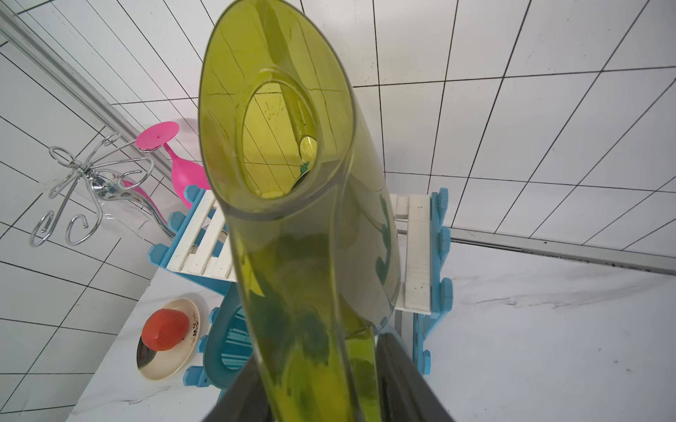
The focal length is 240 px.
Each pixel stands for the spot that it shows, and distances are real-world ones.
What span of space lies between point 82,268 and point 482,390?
31.26 inches

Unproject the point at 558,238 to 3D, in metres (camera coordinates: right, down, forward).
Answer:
(0.417, 0.047, 0.432)

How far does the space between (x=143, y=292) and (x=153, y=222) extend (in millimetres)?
177

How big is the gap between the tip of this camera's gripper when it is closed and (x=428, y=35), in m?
0.313

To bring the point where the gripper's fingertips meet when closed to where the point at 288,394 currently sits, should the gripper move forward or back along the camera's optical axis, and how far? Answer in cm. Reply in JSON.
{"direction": "back", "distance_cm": 3.6}

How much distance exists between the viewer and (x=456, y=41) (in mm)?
265

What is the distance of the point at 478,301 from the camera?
0.413 meters

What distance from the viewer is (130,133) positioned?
0.578 m

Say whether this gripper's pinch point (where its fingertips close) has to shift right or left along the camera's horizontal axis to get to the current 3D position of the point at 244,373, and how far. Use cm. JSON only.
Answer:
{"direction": "left", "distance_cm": 2.6}

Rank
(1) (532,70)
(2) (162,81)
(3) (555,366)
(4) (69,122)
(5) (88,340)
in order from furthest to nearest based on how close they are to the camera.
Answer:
(5) (88,340), (4) (69,122), (2) (162,81), (3) (555,366), (1) (532,70)

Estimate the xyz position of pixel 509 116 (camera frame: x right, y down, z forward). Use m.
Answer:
(0.230, -0.114, 0.304)

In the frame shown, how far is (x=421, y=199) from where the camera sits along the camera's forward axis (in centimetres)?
23.4

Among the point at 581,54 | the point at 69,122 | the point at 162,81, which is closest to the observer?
the point at 581,54

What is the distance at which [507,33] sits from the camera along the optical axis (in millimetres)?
245

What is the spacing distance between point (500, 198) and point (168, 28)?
0.583 metres

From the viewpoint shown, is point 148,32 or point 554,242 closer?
point 148,32

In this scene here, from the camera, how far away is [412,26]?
10.44 inches

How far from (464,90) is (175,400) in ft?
2.281

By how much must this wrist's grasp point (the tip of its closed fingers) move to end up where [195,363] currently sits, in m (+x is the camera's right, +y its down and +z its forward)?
(-0.277, 0.241, 0.388)

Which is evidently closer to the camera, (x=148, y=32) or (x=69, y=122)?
(x=148, y=32)

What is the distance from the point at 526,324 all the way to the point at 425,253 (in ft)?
1.066

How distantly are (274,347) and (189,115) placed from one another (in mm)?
552

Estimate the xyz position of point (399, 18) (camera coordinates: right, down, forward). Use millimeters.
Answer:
(76, -200, 262)

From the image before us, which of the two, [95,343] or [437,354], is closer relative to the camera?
[437,354]

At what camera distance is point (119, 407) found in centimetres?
47.8

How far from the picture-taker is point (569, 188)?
346 mm

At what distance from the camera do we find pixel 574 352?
351 millimetres
